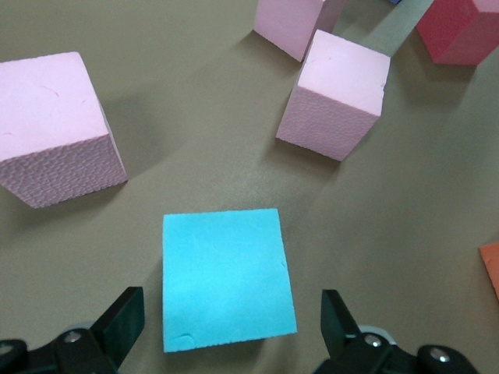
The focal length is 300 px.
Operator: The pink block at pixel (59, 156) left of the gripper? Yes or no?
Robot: yes
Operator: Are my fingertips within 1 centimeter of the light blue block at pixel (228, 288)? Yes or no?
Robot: no
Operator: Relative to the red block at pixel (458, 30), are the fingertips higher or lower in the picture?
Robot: In the picture, the fingertips appear lower than the red block at pixel (458, 30).
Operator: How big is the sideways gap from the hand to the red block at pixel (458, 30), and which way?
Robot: Close to 21.5 centimeters to the right.
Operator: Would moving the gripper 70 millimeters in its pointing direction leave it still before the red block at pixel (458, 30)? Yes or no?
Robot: yes
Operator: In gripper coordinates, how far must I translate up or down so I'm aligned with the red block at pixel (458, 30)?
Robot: Move the gripper 20.8 centimeters up.
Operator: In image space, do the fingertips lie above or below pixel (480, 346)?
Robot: The fingertips appear above pixel (480, 346) in the picture.
